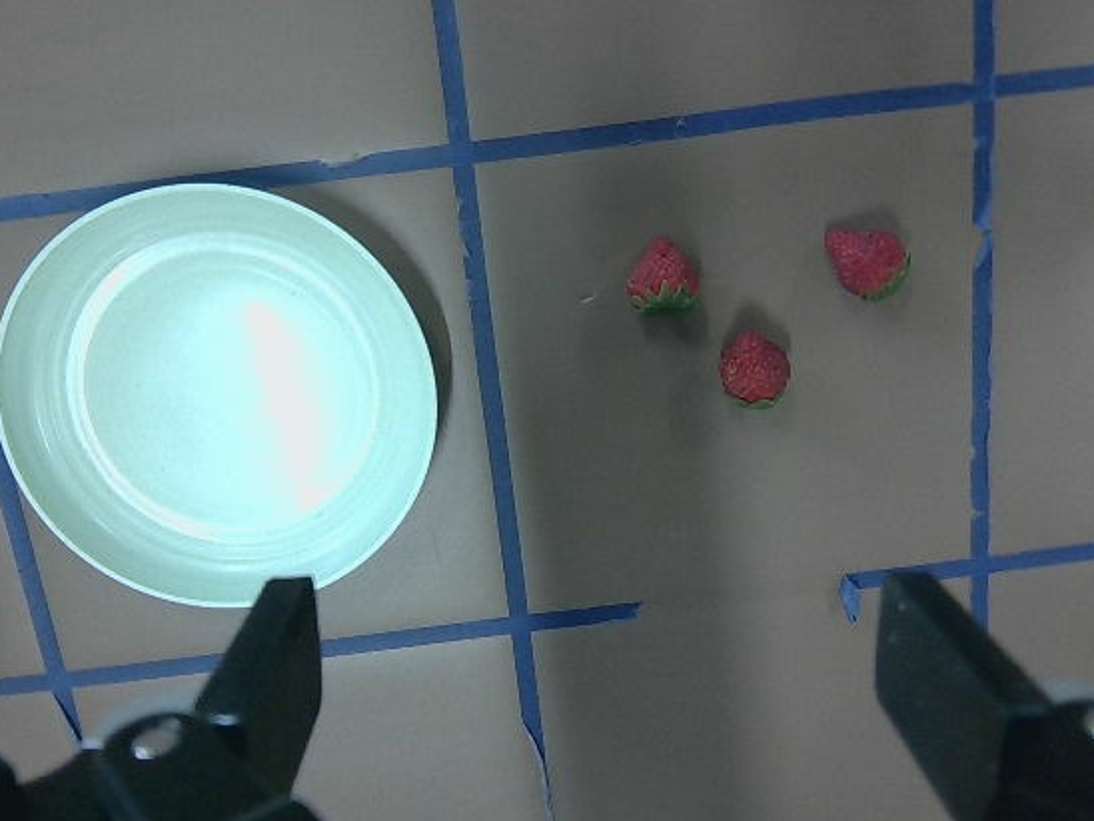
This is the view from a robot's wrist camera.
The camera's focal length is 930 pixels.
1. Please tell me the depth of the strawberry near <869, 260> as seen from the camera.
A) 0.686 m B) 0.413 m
B) 0.413 m
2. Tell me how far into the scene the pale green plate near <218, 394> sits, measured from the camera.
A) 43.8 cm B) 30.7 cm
A) 43.8 cm
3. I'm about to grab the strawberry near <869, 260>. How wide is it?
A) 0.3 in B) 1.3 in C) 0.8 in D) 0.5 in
B) 1.3 in
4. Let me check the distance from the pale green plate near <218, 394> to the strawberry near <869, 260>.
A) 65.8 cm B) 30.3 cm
B) 30.3 cm
